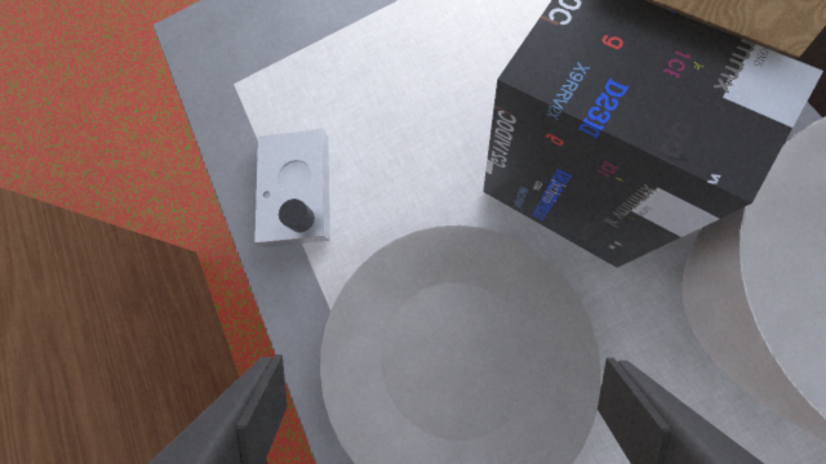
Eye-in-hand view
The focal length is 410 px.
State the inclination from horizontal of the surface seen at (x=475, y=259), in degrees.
26
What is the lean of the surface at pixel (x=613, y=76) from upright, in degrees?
90
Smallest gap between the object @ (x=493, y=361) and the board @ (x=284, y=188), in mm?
48
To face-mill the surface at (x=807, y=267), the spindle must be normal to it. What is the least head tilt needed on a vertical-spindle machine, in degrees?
0
